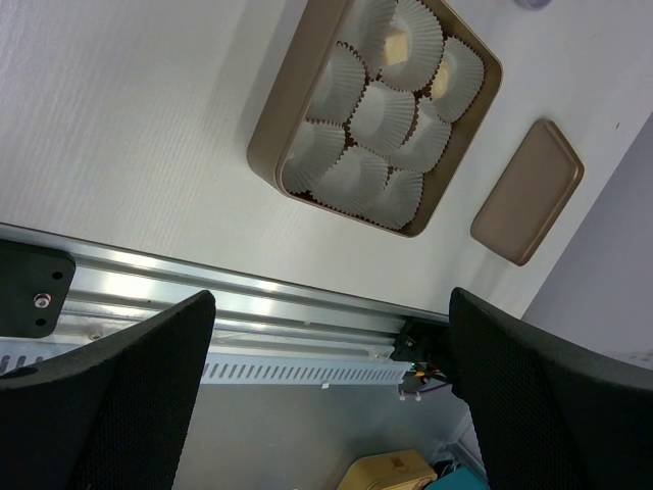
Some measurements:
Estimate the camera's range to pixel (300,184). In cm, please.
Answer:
33.9 cm.
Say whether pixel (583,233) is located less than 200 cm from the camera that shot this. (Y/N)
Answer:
Y
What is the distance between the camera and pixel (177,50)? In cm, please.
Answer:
The camera is 26.8 cm from pixel (177,50).
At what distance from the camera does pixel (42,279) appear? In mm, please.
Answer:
That's 279 mm.
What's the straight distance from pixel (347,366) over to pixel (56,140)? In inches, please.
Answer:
16.0 in or so.
